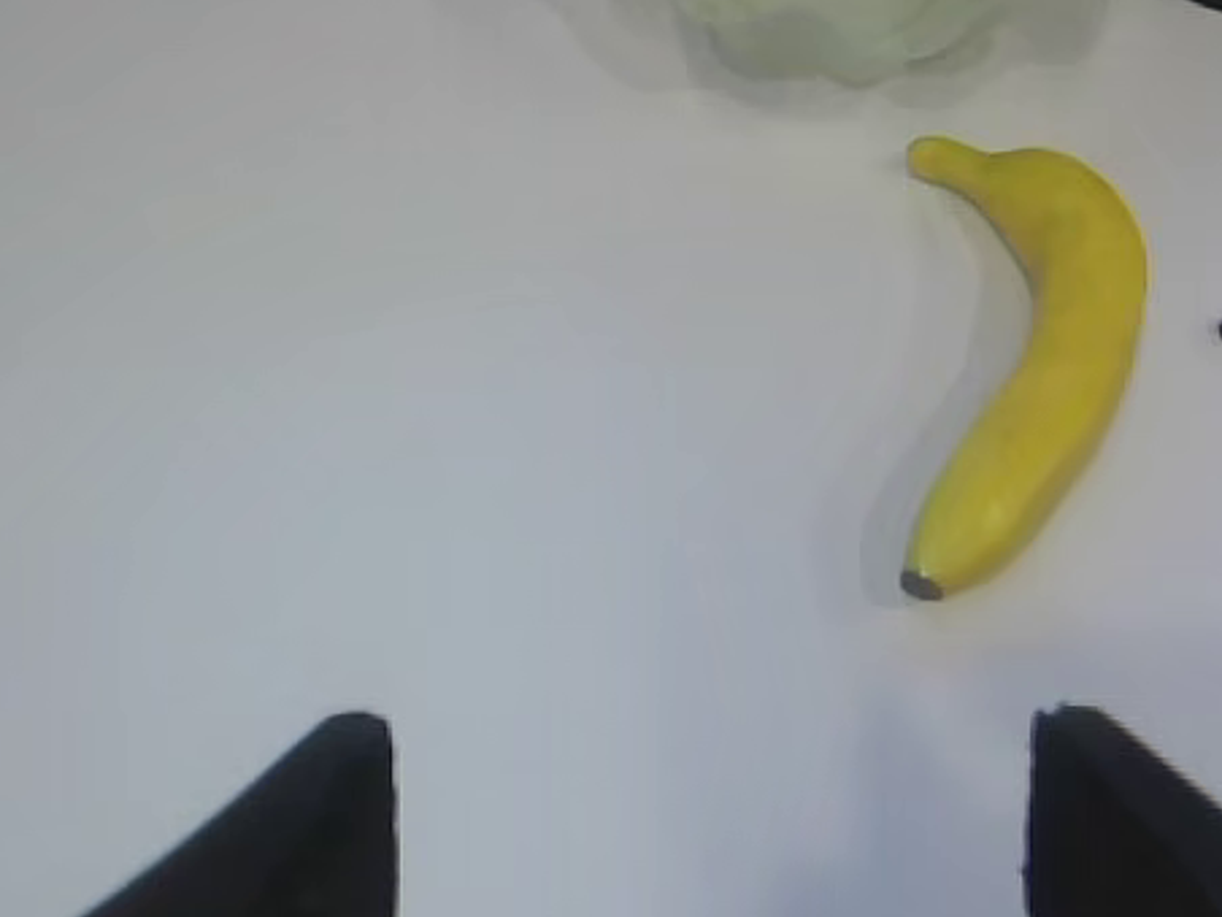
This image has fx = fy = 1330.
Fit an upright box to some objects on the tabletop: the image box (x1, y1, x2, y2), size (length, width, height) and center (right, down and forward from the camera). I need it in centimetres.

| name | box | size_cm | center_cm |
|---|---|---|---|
| yellow banana | [903, 138, 1149, 601] | [19.4, 7.2, 3.9] | [13.8, -3.7, 44.1] |

